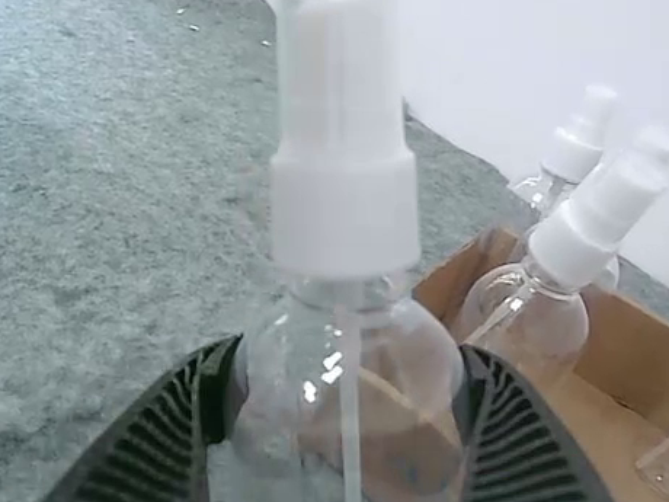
Q: Work out how far point column 291, row 159 is from the camera's viewpoint.
A: approximately 10.3 centimeters
Q: Say which is more distant from the camera: the bottle seen at column 343, row 377 or point column 437, row 22.
A: point column 437, row 22
Q: farther from camera: point column 618, row 489 than point column 591, row 40? Return a boolean.
A: false
Q: For this image, is the camera closer to point column 320, row 319 or not, when compared with point column 583, row 329? Return a boolean.
A: true
Q: Compute the depth of point column 39, row 493 in camera coordinates.
A: approximately 21.0 centimeters
